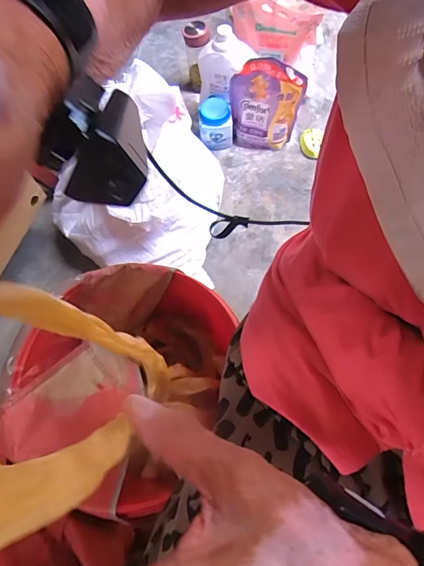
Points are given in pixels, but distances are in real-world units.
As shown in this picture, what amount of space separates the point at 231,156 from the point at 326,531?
3.248 feet

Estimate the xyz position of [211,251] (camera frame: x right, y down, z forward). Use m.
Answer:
(0.002, -0.082, 0.950)

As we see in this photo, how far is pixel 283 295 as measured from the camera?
40.7cm

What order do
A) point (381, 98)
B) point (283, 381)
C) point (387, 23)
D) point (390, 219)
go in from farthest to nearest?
point (283, 381) > point (390, 219) > point (381, 98) > point (387, 23)

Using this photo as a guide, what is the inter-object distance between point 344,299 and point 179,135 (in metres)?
0.562

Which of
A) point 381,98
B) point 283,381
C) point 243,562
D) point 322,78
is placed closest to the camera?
point 243,562

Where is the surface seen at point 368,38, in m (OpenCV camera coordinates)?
(0.077, -0.120, 0.181)

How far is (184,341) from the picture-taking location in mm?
755

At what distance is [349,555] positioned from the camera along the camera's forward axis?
158 mm

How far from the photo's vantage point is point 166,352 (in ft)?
2.441

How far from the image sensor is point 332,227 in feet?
0.933

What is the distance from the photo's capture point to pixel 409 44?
0.168 meters

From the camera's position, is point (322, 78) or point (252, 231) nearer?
point (252, 231)

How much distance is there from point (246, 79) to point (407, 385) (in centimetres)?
79.8

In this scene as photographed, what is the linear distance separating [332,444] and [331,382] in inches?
1.97

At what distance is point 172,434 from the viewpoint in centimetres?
17.1

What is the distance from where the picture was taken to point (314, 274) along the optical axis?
1.188ft

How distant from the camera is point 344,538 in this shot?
162mm

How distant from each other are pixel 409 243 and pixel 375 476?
9.28 inches

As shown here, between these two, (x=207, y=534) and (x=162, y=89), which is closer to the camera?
(x=207, y=534)

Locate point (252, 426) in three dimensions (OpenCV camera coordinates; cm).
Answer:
(3.8, 12.4, 36.6)

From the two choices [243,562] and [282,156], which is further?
[282,156]

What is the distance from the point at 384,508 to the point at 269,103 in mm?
835
